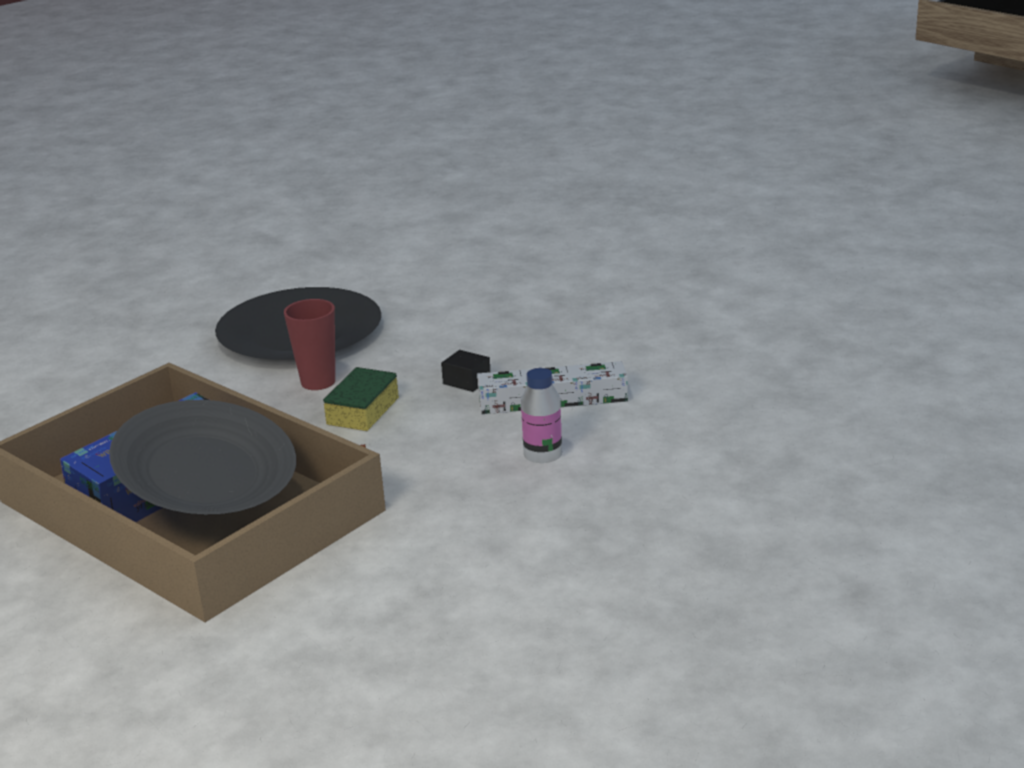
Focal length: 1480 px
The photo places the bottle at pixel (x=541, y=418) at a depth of 1.72 m.
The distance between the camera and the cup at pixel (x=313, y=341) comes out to 1.90 m.
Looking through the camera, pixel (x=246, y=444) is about 1.69 m away.
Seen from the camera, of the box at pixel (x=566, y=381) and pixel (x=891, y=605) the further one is the box at pixel (x=566, y=381).
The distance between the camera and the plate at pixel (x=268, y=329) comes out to 2.10 m.
